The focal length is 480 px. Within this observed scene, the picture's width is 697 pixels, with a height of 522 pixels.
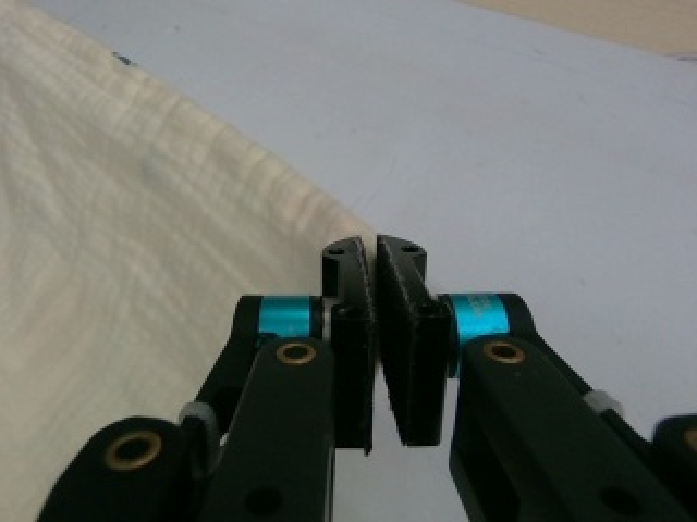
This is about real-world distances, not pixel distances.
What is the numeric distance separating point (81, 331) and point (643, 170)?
23.4 centimetres

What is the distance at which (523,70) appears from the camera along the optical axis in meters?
0.23

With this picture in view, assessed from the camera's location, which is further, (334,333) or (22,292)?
(22,292)

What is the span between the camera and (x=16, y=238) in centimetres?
22.0

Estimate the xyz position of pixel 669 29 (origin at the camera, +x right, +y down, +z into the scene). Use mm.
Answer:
(153, -111, 234)

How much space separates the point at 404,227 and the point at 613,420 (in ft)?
0.44

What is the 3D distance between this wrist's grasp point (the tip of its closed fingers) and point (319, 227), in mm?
54

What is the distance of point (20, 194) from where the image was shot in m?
0.23

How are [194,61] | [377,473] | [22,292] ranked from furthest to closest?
[194,61] > [22,292] > [377,473]

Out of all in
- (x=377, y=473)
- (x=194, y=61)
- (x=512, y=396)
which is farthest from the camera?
(x=194, y=61)

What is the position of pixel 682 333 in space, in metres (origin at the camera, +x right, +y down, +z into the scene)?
(0.107, 0.023, 0.157)

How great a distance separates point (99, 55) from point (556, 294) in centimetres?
21.7

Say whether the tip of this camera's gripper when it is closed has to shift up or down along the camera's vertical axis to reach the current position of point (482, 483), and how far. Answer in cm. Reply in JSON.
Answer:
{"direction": "down", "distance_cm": 2.5}

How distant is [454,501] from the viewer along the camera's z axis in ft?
0.47

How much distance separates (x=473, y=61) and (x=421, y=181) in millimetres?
79

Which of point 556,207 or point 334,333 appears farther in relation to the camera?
point 556,207

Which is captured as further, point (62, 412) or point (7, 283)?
point (7, 283)

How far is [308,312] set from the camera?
3.35 inches

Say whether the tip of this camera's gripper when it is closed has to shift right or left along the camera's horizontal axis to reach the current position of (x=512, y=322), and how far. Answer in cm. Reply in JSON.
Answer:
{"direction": "right", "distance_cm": 2.6}

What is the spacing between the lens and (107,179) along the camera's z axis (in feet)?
0.66

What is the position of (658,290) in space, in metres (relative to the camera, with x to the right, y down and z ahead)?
(0.104, 0.010, 0.165)

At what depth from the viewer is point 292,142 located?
0.23 m

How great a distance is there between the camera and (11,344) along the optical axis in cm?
19.1

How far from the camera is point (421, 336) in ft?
0.26

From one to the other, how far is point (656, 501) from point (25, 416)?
0.20 meters

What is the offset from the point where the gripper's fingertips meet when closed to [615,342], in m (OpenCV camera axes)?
(0.085, 0.020, 0.046)

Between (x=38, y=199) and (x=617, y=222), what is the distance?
25.4 cm
